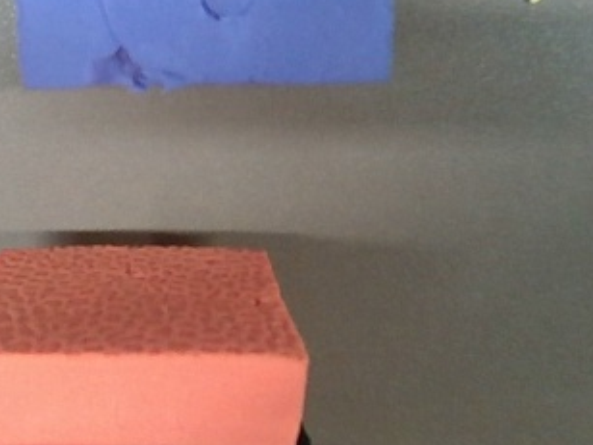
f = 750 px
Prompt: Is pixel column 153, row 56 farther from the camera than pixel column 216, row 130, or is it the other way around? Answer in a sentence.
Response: Of pixel column 153, row 56 and pixel column 216, row 130, the camera is farther from pixel column 216, row 130.

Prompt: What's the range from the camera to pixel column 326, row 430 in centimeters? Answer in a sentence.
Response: The range from the camera to pixel column 326, row 430 is 20.7 cm.

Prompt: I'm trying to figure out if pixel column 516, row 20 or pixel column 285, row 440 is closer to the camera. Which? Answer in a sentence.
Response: Of pixel column 516, row 20 and pixel column 285, row 440, the camera is closer to pixel column 285, row 440.

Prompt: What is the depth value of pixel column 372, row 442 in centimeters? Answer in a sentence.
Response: Pixel column 372, row 442 sits 21.0 cm from the camera.

